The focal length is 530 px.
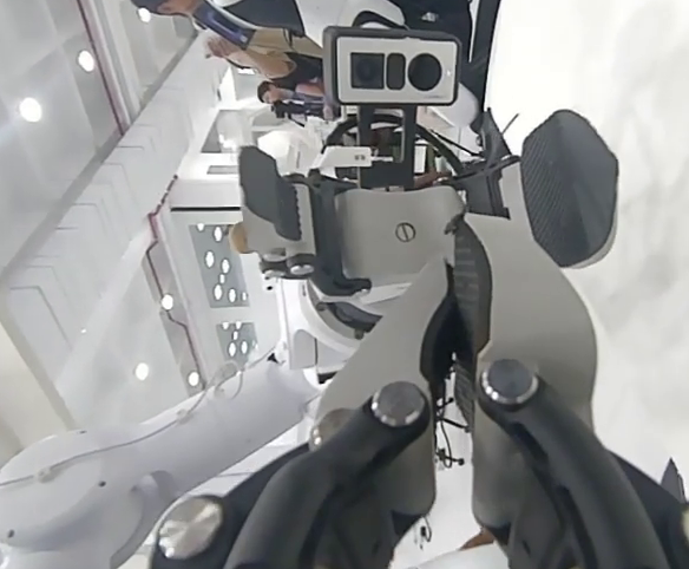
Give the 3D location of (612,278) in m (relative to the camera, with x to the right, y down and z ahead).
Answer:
(0.165, -0.003, 0.295)

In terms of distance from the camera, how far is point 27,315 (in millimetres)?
3730

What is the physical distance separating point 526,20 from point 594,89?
161 mm

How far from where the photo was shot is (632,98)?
24.9 cm

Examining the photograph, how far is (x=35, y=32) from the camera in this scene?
3.902 m

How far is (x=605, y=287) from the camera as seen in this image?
306 mm

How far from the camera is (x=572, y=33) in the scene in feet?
1.050

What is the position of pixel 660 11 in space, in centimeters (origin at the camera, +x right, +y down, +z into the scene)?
(14.9, -13.2, 21.3)

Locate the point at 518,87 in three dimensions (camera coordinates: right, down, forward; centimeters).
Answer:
(16.5, -18.8, 46.7)

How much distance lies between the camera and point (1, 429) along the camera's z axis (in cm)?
368.6

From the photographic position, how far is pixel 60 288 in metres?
3.897

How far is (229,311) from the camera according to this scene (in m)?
4.921

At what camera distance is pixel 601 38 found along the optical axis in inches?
11.03
